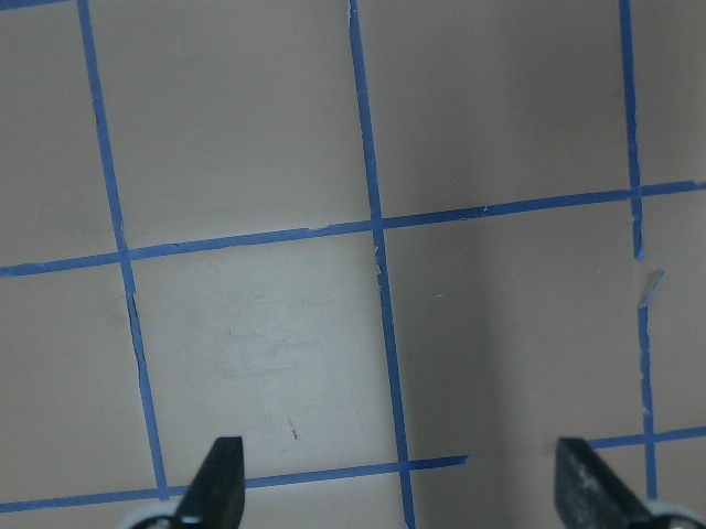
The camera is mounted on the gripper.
The depth of pixel (241, 262) is 48.6 centimetres.
The actual distance between pixel (241, 262) and pixel (175, 194) is close to 8.8 centimetres.
Looking through the camera, pixel (367, 186) is about 47.7 centimetres away.
The distance from the camera to pixel (57, 328) comes out to 49.5 centimetres.
A string stretched from pixel (124, 506) to pixel (391, 29) would measure 53.3 centimetres.
Pixel (124, 506) sits 51.5 centimetres from the camera.
